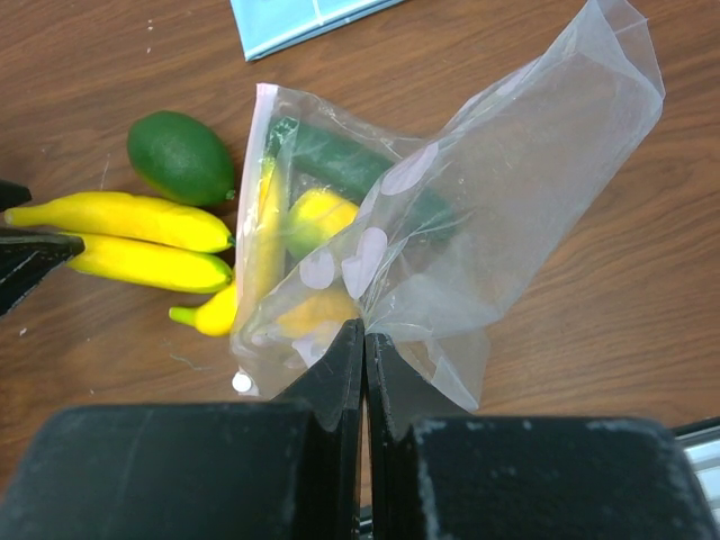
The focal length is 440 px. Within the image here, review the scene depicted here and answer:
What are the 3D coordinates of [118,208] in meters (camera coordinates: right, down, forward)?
(-0.198, -0.054, 0.348)

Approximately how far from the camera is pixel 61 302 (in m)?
0.40

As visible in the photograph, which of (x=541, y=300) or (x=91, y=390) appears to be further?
(x=91, y=390)

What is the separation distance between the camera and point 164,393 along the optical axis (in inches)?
15.14

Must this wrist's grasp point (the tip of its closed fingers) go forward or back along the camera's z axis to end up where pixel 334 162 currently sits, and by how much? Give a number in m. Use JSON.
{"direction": "forward", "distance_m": 0.142}

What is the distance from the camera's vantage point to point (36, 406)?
0.40m

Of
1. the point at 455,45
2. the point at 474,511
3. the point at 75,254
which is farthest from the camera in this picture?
the point at 455,45

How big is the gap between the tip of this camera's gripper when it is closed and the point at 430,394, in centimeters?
6.5

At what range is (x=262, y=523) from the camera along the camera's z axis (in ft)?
0.10

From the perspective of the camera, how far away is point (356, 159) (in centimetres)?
29.8

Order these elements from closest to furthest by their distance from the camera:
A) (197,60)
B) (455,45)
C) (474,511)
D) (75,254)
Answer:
(474,511), (75,254), (455,45), (197,60)

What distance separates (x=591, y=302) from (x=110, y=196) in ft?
1.28

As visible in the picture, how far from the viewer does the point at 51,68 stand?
1.317ft

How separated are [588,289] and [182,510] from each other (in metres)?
0.36

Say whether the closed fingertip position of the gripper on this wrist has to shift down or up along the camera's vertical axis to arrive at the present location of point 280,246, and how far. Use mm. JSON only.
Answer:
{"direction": "up", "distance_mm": 38}

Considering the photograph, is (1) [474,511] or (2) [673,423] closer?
(1) [474,511]

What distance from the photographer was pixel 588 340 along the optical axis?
0.34 metres

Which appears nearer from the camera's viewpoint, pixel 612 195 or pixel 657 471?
pixel 657 471

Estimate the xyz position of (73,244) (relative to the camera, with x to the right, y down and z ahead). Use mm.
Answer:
(-217, -24, 321)

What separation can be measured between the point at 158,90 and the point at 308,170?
0.656ft

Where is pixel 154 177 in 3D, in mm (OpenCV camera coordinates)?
(-160, -75, 328)

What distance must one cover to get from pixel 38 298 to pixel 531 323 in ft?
1.42

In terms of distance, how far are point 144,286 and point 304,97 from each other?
0.701 feet

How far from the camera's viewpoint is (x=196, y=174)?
33.1cm

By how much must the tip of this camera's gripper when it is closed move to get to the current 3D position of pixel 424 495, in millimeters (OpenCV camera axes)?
(5, -2, -117)

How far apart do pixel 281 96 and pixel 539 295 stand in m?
0.25

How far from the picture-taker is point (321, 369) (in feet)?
0.33
